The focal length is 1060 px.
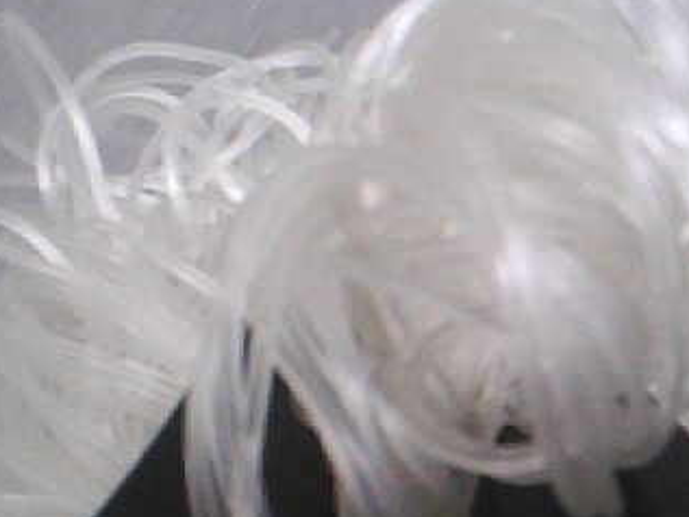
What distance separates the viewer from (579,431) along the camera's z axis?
0.085m

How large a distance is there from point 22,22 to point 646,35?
1.163 feet

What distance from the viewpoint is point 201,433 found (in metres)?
0.092

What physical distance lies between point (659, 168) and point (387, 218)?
29mm

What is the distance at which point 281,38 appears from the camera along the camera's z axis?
0.449 metres

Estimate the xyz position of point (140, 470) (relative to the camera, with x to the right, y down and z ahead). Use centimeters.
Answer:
(-1.6, 1.7, 8.9)

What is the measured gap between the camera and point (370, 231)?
10.3 cm

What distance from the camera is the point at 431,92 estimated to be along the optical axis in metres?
0.115

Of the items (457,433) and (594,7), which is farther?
(594,7)

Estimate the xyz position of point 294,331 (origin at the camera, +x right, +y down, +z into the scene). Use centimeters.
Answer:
(-0.4, 0.6, 9.7)

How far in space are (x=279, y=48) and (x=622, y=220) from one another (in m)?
0.358

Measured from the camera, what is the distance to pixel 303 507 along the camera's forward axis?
8.9cm

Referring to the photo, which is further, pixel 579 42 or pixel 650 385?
pixel 579 42

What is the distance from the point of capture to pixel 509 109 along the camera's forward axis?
0.357 ft

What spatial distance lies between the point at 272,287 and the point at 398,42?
5.4 cm

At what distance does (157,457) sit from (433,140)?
4.1cm

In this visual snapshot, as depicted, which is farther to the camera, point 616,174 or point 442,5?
point 442,5

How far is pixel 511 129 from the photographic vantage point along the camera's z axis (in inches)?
4.18

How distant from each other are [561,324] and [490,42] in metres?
0.045

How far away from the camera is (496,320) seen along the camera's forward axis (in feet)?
0.300

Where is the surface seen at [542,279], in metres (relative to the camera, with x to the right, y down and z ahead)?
(0.017, 0.002, 0.091)
